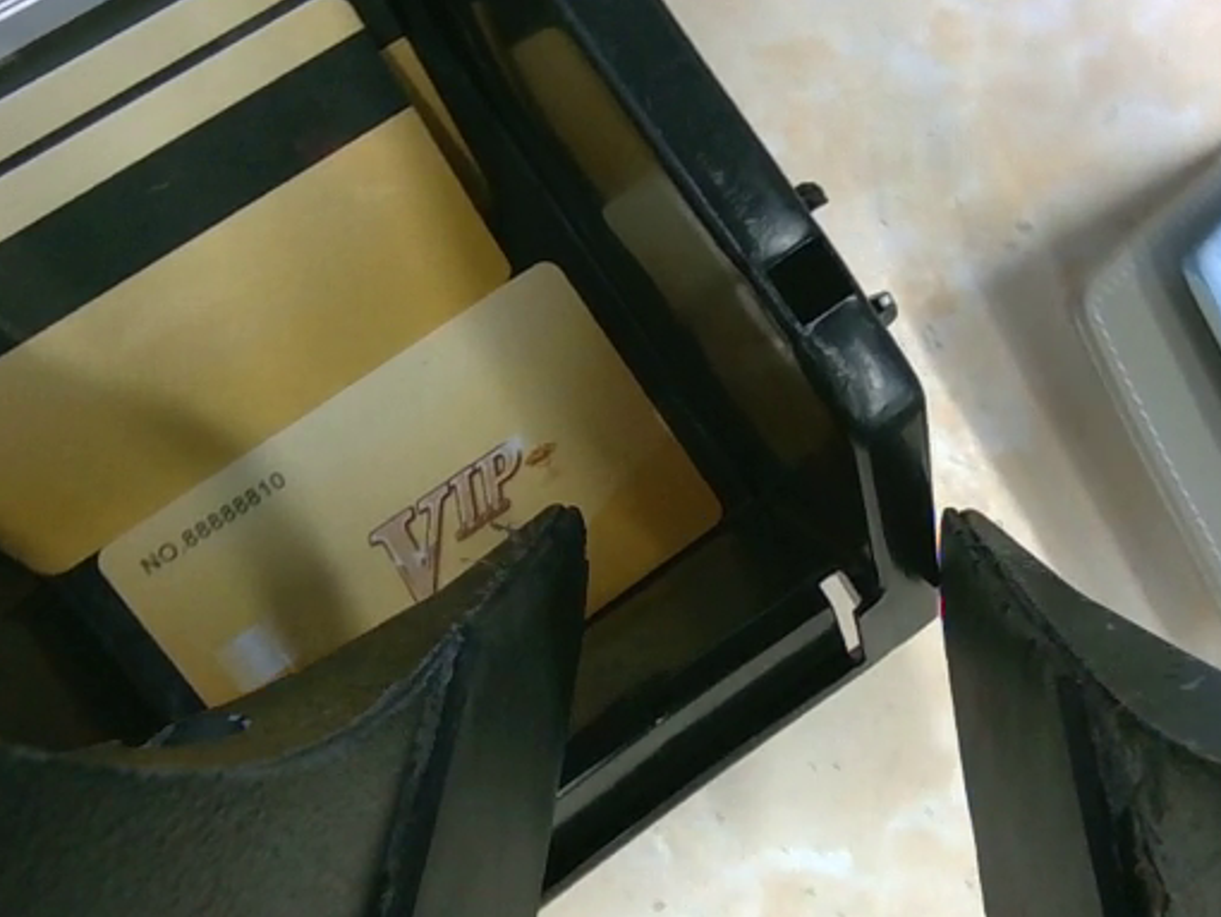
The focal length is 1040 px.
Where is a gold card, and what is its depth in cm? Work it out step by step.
Position in the image: (501, 427)
Edge pixels: (190, 681), (640, 389)
Apparent size = sqrt((640 - 190)^2 + (681 - 389)^2) = 536 px
True size: about 8.3 cm
Depth = focal length * true size / apparent size = 1040 * 8.3 / 536 = 16.1 cm
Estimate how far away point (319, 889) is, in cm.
6.0
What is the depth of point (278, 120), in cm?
14.2
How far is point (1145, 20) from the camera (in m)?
0.201
